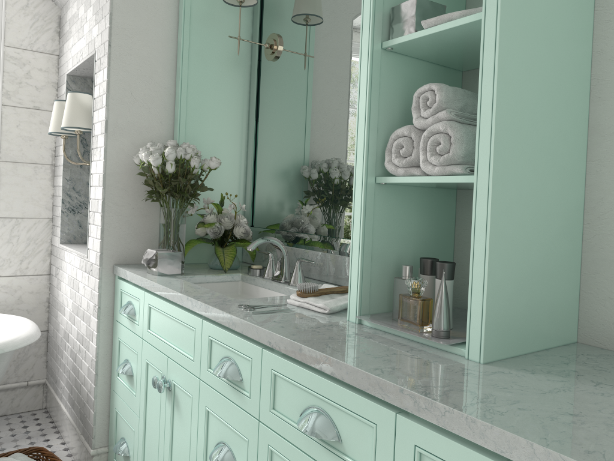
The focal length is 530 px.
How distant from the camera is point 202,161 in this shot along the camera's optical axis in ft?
9.12

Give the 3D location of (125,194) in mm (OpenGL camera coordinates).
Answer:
(-933, 72, -2733)

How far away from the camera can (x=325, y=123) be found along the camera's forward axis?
2.50 meters

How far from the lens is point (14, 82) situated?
348 cm

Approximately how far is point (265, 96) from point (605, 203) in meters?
1.91

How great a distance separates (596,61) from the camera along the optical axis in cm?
150

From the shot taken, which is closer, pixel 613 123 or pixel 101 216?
pixel 613 123

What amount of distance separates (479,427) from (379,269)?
30.3 inches

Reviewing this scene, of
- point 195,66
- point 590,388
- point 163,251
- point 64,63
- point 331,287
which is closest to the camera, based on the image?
point 590,388

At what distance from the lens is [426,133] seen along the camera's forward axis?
1468 mm

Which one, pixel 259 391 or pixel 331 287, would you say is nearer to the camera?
pixel 259 391

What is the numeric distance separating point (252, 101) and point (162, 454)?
1.85 m

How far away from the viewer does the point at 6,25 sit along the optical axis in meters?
3.44

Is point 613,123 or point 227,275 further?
point 227,275

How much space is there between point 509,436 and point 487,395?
17 cm

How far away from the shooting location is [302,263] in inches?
102

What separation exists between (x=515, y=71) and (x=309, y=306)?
976mm

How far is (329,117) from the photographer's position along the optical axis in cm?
248

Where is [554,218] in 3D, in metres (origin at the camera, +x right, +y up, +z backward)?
(0.67, -0.03, -1.43)

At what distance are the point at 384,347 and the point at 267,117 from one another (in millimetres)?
1823

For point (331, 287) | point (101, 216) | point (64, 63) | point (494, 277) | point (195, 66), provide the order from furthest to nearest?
point (64, 63) > point (195, 66) > point (101, 216) > point (331, 287) > point (494, 277)

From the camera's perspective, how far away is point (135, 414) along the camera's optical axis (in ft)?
7.85

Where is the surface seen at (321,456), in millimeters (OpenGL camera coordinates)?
(34, -606, -1298)
